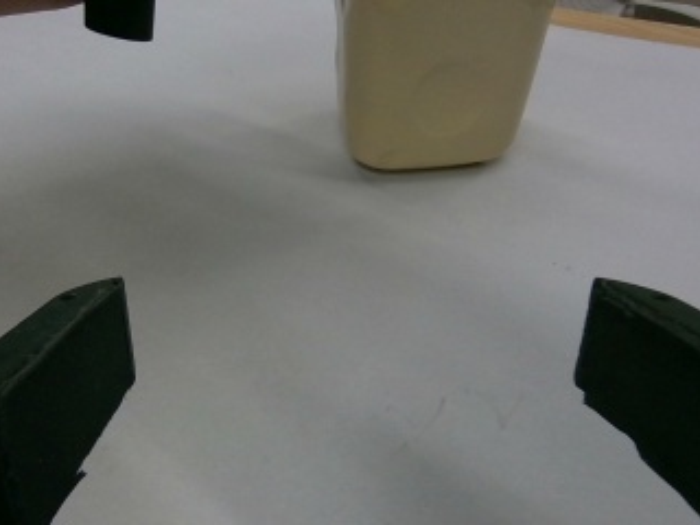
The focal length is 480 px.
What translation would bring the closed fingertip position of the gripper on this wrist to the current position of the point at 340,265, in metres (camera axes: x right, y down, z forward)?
(-0.004, -0.005, 0.082)

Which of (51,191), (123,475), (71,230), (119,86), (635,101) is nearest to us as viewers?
(123,475)

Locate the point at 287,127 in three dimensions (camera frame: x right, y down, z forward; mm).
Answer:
(-36, -77, 269)

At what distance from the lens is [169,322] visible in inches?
6.91

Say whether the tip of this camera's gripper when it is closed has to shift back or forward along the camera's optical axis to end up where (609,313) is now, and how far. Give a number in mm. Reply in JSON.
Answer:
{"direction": "back", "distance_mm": 25}

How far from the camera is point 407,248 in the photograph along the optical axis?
20.2cm

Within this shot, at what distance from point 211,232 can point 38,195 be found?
10.1 centimetres

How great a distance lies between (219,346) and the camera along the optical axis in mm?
168

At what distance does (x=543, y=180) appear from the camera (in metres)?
0.233

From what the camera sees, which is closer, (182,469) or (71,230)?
(182,469)

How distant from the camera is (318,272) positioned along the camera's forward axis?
7.59 inches

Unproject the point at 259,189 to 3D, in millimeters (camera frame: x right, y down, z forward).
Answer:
(-45, -36, 231)

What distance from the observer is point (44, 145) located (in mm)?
263

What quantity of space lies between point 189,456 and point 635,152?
24.6 centimetres

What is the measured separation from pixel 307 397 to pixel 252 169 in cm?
13.2

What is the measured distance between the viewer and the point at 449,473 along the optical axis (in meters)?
0.139

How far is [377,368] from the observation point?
16.2 centimetres

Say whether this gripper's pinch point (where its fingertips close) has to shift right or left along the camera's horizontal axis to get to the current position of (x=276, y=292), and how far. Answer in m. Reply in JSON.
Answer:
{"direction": "left", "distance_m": 0.028}

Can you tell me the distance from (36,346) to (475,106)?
194 mm

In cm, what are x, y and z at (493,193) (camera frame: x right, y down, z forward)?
(6.6, -3.2, 22.7)

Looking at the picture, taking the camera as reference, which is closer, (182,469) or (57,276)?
(182,469)

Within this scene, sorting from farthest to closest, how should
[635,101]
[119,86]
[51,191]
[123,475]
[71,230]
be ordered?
[119,86] > [635,101] > [51,191] > [71,230] > [123,475]

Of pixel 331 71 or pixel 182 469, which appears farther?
pixel 331 71

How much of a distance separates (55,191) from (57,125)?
0.238 ft

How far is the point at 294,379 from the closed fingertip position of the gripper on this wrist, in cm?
6.0

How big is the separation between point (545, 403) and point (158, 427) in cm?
12.3

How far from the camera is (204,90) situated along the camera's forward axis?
0.305m
